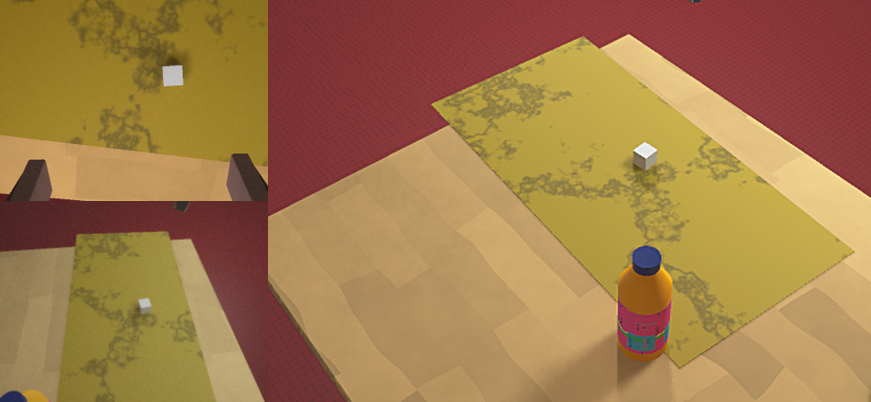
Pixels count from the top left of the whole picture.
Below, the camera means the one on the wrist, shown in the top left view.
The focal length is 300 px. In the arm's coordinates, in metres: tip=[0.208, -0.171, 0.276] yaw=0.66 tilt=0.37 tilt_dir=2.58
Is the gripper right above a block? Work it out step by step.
Block: pixel (172, 75)
Going straight down, the gripper lands at: (164, 88)
Gap right in the image ≈ 0.011 m
Gap up in the image ≈ 0.018 m
Image right, in the arm's axes = (cos(yaw), sin(yaw)) = (cos(0.66), sin(0.66)) = (0.790, 0.613)
Image up, in the arm's axes = (-sin(yaw), cos(yaw)) = (-0.613, 0.790)
Move = gap right · image right + gap up · image up = 0.011 · (0.790, 0.613) + 0.018 · (-0.613, 0.790) = (-0.002, 0.021) m
Goal = tip + move = (0.208, -0.171) + (-0.002, 0.021) = (0.206, -0.150) m
Length of the move = √((-0.002)² + 0.021²) = 0.021 m
Lined up (within 0.02 m)? 0.021 ≥ 0.02, so no
